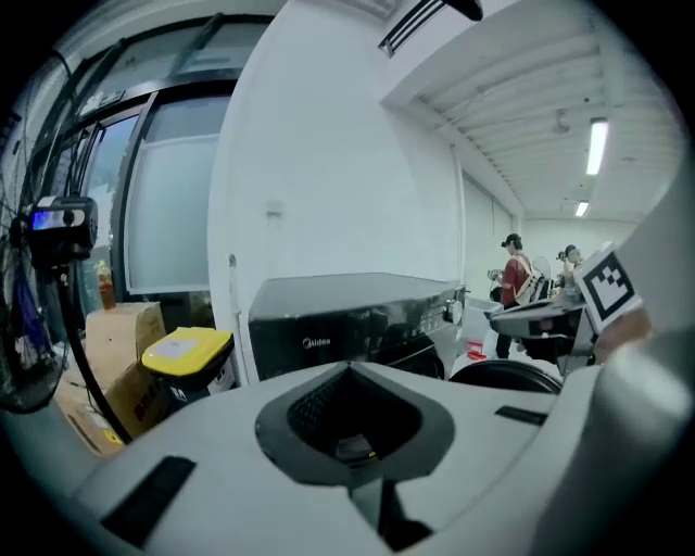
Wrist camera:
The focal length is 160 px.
Query: What's the distance between pixel [485, 226] and pixel [376, 164]?
Options: 4138 mm | 1544 mm | 2528 mm
Result: 2528 mm
Query: does pixel [254, 168] exceed 400 mm in distance from the camera
Options: No | Yes
Result: Yes
Query: Need the closer of pixel [407, 308] and pixel [376, 164] to the camera.
Options: pixel [376, 164] | pixel [407, 308]
Result: pixel [407, 308]
Query: Let me know the depth of pixel [451, 359].
Options: 214 mm | 101 mm | 455 mm
Result: 455 mm
Query: Based on this photo, what's the distance between pixel [254, 168] and pixel [283, 175]?
Options: 177 mm | 95 mm
Result: 177 mm
Query: Roughly how far is pixel [256, 269] from pixel [451, 359] in the actual scene?
Options: 449 mm | 204 mm | 2172 mm | 988 mm
Result: 988 mm
Query: Determine whether pixel [256, 269] or pixel [485, 226] is closer to the camera.
Options: pixel [256, 269] | pixel [485, 226]
Result: pixel [256, 269]
Query: Estimate depth: pixel [283, 175].
Options: 842 mm | 1407 mm
Result: 842 mm
